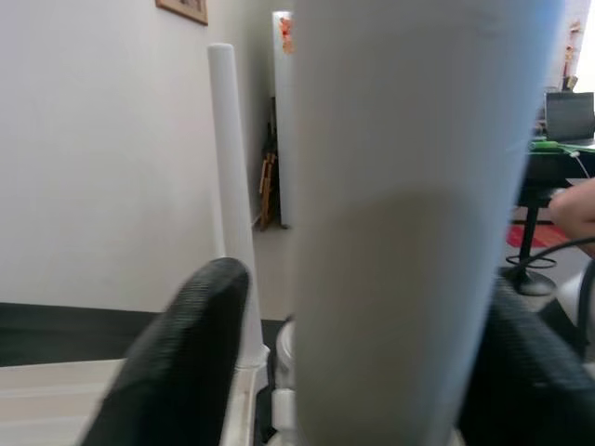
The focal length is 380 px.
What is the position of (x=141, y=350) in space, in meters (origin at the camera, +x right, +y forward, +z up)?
(-0.026, 0.063, -0.021)

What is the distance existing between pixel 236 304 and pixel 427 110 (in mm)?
55

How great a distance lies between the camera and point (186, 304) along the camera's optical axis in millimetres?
73

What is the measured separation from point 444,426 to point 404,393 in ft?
0.04

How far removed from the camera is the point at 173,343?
2.52 inches

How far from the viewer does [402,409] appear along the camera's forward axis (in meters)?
0.06

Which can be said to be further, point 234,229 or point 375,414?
point 234,229

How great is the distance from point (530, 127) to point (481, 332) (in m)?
0.04

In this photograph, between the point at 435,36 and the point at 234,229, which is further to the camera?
the point at 234,229

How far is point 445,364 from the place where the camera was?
0.06 meters

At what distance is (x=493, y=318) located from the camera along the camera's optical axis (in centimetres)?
6.4

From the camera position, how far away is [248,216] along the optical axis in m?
0.42

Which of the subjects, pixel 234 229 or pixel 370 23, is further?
pixel 234 229

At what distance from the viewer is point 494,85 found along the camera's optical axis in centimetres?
5.4

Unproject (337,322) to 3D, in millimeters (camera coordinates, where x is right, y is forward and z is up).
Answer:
(6, 61, -16)

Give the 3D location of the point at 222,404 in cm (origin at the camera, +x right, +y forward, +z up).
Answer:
(-1.6, 7.6, -3.7)

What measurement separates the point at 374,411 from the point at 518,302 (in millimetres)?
31

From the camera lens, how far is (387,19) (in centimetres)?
5.2

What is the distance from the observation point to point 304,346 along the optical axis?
6.7 centimetres

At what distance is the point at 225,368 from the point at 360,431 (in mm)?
29
